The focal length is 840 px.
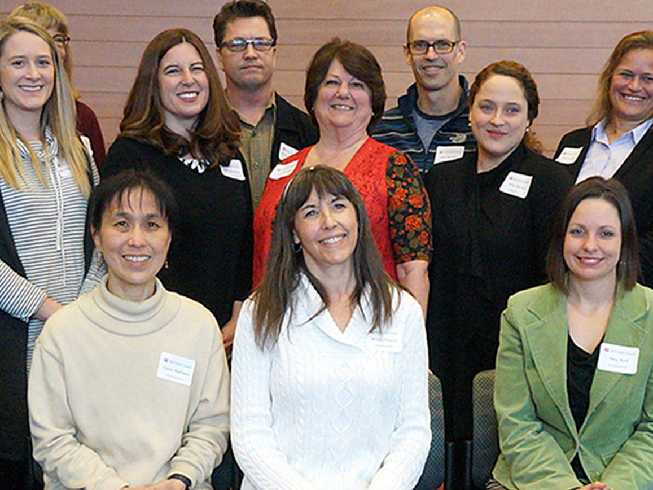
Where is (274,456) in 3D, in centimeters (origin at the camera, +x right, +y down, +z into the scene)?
(-14, 55, 219)

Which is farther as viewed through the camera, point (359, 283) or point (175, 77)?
point (175, 77)

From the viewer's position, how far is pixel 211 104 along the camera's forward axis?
288cm

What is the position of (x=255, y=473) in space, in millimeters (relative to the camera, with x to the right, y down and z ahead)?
(-183, 589, 2174)

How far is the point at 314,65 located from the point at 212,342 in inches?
40.2

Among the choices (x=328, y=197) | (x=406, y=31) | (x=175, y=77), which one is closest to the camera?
(x=328, y=197)

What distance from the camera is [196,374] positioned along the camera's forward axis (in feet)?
7.71

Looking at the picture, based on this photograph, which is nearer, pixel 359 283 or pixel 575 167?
pixel 359 283

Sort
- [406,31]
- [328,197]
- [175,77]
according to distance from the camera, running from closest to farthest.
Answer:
[328,197] → [175,77] → [406,31]

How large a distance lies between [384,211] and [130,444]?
1.05 metres

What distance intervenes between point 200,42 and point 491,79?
100 centimetres

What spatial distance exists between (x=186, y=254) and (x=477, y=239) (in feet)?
3.19

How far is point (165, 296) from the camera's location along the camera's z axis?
2395mm

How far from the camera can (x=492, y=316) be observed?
2804 mm

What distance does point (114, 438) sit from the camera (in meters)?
2.25

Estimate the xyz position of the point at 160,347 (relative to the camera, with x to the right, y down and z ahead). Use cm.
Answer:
(-46, 28, 232)

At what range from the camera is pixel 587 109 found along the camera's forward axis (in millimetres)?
4728

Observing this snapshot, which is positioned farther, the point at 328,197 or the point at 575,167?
the point at 575,167

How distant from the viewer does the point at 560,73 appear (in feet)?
15.5

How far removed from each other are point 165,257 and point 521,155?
4.06ft

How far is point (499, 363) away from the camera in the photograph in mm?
2435

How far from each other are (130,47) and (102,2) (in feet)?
0.97

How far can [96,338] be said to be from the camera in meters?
2.29
